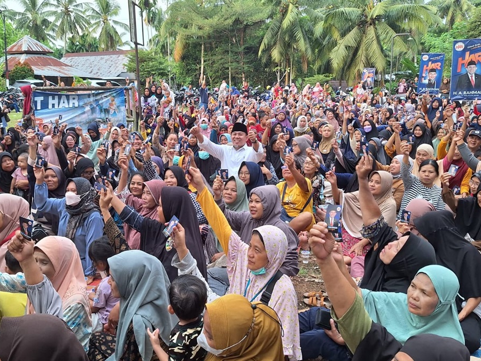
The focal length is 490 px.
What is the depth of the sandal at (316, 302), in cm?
411.7
